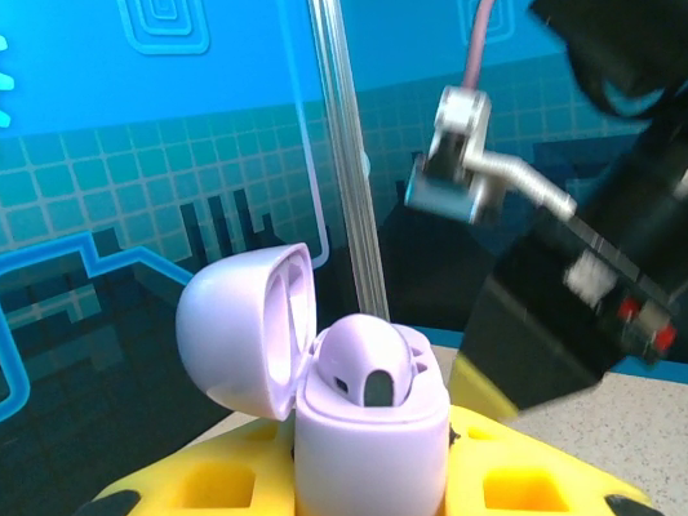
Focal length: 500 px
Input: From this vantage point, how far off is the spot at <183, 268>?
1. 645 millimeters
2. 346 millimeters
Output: 1.
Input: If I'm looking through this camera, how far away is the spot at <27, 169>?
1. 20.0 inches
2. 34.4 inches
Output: 1.
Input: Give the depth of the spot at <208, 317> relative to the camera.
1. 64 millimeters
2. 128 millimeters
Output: 1.
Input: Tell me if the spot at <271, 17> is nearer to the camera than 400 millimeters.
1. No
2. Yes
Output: 1.
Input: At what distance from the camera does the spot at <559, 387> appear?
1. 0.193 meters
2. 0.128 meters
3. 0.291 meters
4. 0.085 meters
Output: 1.
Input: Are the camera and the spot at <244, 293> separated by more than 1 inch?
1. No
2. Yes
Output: 2.
